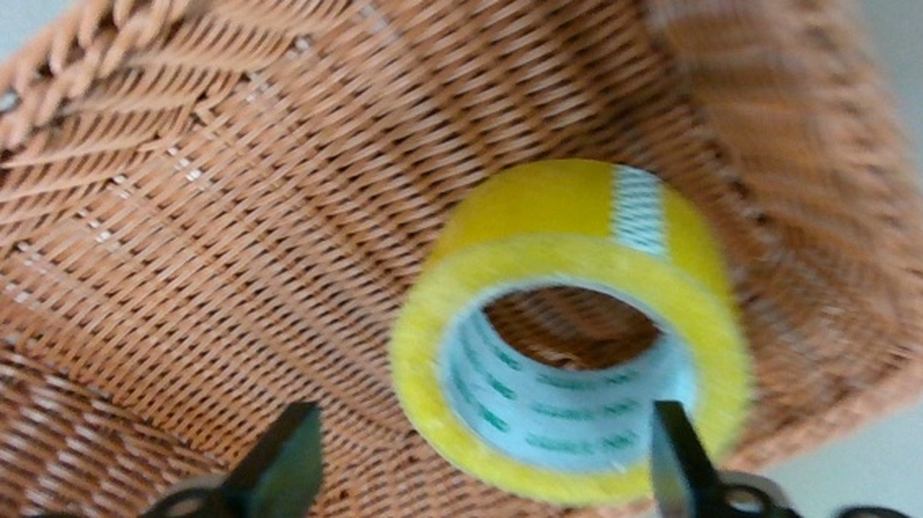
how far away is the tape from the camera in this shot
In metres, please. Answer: 0.224
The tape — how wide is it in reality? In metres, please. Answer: 0.106
